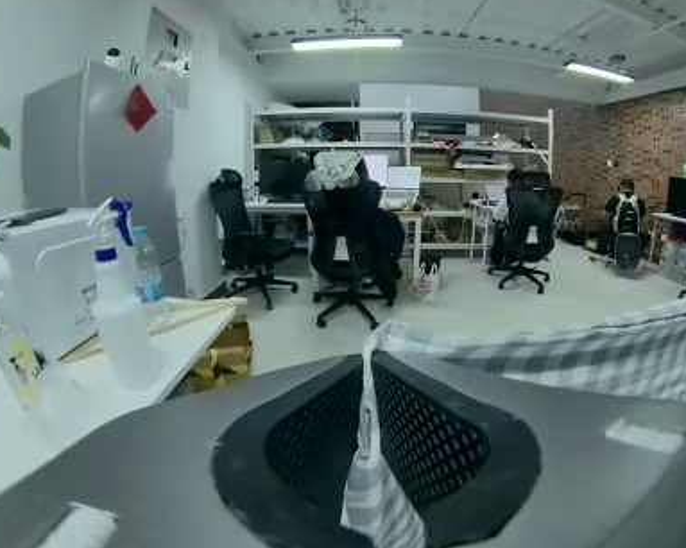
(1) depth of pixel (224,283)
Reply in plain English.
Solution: The z-distance from the camera to pixel (224,283) is 7.8 ft.
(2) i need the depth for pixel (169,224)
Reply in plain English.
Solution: Seen from the camera, pixel (169,224) lies at a depth of 3.8 ft.
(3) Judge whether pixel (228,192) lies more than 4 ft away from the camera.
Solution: Yes
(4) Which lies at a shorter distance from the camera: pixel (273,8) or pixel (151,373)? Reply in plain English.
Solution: Looking at pixel (273,8) and pixel (151,373), what sits nearer the lens is pixel (151,373).
